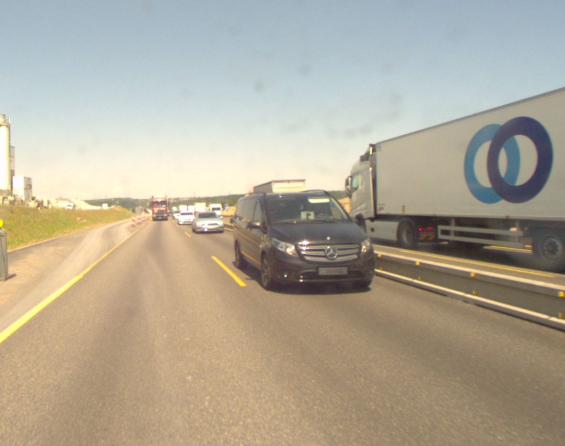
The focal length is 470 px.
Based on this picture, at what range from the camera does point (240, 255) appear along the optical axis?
11426 millimetres

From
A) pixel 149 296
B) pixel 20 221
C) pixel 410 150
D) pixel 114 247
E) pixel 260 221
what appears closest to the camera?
pixel 149 296

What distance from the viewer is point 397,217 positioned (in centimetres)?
1793

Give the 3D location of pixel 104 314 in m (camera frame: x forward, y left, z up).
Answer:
(7.20, 2.97, -1.53)

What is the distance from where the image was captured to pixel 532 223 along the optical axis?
1225 cm

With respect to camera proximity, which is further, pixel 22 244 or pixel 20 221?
pixel 20 221

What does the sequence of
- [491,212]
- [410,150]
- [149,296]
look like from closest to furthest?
[149,296]
[491,212]
[410,150]

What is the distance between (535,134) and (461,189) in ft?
9.05

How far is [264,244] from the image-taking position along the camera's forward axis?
10146mm

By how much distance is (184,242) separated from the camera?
2240cm

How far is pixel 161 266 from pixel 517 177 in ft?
29.6

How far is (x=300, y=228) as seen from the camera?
10.5 metres

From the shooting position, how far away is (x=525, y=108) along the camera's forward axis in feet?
40.2

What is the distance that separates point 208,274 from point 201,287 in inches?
84.9

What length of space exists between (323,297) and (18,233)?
91.4ft

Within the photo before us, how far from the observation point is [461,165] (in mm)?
14450

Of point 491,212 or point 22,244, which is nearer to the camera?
point 491,212

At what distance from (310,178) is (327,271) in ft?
86.6

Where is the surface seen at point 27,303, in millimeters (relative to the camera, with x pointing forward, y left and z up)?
(7920, 4830, -1544)

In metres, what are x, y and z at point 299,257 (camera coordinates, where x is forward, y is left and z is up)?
(9.95, -0.19, -0.71)

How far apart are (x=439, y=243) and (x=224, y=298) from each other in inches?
360

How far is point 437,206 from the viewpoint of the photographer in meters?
15.7

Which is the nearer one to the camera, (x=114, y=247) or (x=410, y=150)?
(x=410, y=150)
